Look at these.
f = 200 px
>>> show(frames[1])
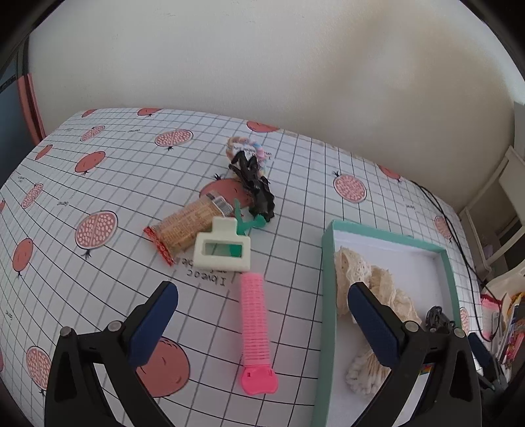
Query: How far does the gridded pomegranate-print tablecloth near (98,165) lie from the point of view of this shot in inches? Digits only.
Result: 10
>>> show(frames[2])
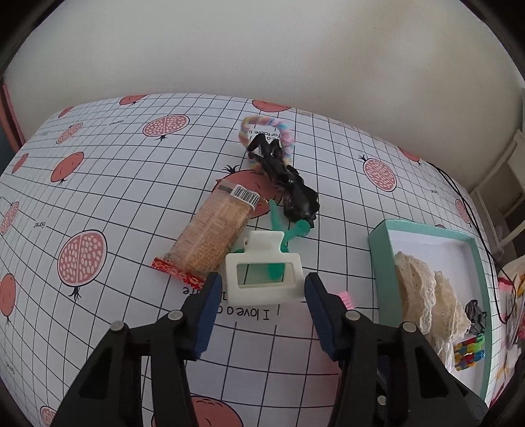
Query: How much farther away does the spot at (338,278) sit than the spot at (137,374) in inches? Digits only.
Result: 4
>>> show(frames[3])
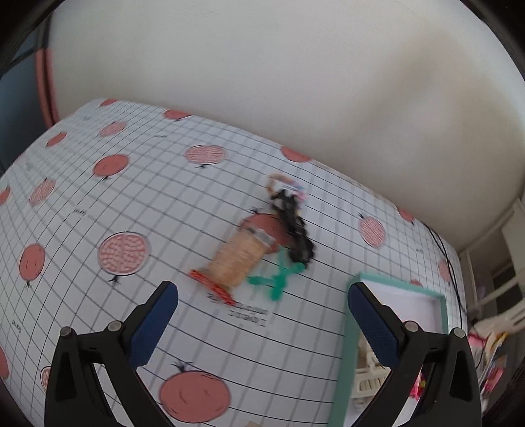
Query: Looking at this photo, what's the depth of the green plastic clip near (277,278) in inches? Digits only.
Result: 9
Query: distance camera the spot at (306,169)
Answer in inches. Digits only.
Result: 14
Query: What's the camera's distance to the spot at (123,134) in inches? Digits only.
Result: 12
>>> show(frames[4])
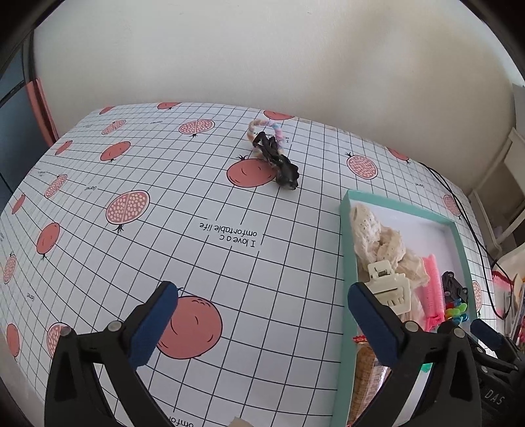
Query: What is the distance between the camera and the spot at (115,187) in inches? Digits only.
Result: 10
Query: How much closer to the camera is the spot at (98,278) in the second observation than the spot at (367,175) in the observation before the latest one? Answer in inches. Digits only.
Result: 11
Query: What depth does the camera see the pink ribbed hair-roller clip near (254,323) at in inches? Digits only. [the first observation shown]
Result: 6
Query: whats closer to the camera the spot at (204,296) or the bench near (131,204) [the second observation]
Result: spot at (204,296)
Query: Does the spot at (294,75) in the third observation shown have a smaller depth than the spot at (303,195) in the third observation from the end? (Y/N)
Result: N
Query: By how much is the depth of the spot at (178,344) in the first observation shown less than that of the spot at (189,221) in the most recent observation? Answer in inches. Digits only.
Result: 3
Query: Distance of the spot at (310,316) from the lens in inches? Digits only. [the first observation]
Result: 7
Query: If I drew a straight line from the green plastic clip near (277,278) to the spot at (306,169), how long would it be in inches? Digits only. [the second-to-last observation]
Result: 9
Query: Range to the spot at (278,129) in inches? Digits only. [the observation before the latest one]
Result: 16
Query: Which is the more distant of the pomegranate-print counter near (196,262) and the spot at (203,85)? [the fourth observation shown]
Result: spot at (203,85)
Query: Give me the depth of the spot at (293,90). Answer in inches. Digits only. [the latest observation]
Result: 15
